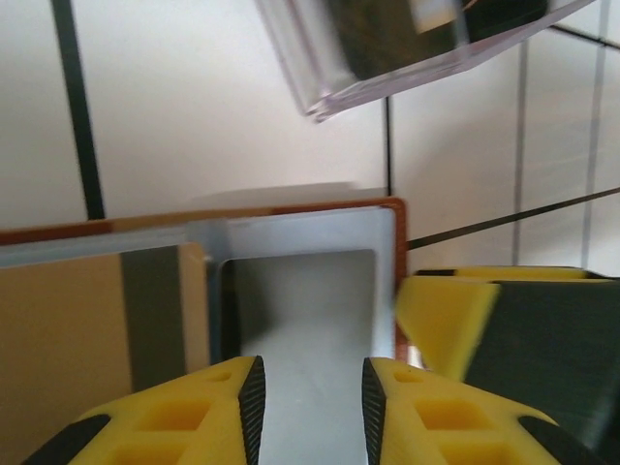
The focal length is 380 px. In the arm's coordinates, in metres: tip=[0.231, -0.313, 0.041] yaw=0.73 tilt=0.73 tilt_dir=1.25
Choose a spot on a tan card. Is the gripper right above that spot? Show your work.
Tan card: at (58, 339)
Where the gripper would land: (265, 343)
Error right in the image ≈ -0.050 m
Error up in the image ≈ 0.016 m
Image right, in the arm's axes = (cos(yaw), sin(yaw)) = (cos(0.73), sin(0.73)) = (0.745, 0.667)
Image up, in the arm's axes = (-sin(yaw), cos(yaw)) = (-0.667, 0.745)
Move = error right × image right + error up × image up = -0.050 × (0.745, 0.667) + 0.016 × (-0.667, 0.745) = (-0.048, -0.021) m
Goal = tip + move = (0.231, -0.313) + (-0.048, -0.021) = (0.183, -0.334) m
Length of the move = √((-0.048)² + (-0.021)²) = 0.052 m
Lined up (within 0.02 m)? 0.052 ≥ 0.02, so no
